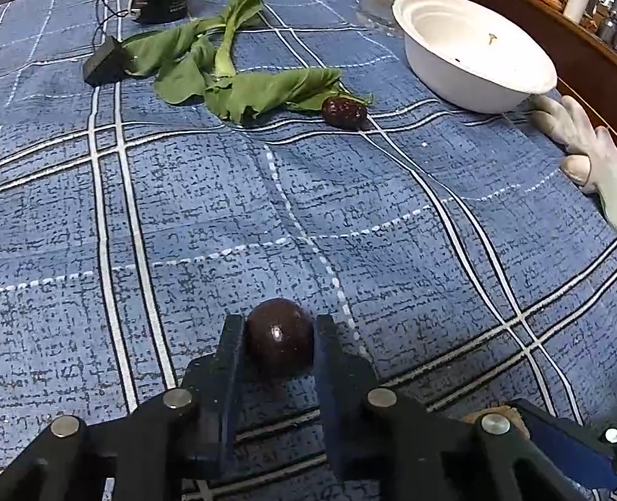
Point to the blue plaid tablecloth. (220, 214)
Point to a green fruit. no green fruit in this image
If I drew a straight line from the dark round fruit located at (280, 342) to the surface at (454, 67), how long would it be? 220 millimeters
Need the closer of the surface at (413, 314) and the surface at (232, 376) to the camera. the surface at (232, 376)
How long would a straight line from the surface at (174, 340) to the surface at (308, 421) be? 54 millimeters
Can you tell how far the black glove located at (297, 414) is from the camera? not visible
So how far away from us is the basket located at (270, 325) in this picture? basket not found
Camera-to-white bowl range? 295 millimeters
